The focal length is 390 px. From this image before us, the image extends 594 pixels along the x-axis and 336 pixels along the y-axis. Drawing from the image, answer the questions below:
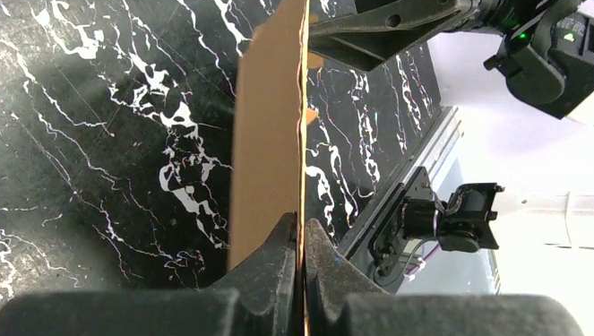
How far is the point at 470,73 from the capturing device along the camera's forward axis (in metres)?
0.700

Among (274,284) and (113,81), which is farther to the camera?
(113,81)

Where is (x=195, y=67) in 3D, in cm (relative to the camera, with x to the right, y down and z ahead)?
(-8.6, -8.6, 33.5)

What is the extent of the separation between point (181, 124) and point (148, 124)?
2.9cm

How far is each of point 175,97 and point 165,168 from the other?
59 mm

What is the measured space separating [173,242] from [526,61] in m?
0.315

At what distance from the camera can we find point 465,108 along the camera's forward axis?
2.472 ft

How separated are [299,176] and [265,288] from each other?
39mm

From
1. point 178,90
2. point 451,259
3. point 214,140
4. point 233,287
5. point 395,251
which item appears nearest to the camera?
point 233,287

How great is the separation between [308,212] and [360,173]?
0.115 m

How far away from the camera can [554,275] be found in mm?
1001

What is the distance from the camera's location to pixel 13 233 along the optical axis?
0.240 m

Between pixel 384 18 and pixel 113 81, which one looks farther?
pixel 113 81

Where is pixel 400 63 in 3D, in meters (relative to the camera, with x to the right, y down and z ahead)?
(0.163, -0.163, 0.604)

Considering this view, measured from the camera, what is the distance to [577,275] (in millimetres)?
972

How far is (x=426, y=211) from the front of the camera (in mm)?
563

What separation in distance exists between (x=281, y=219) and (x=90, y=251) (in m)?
0.199

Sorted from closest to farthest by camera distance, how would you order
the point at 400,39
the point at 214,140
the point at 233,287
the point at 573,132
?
the point at 233,287 < the point at 400,39 < the point at 214,140 < the point at 573,132

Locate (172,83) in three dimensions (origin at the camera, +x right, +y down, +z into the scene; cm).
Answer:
(-10.1, -6.8, 31.8)

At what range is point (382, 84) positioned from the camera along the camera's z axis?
1.851 ft

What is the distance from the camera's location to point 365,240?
532 mm

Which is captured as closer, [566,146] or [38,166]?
[38,166]

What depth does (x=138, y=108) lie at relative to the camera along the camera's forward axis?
0.298 meters
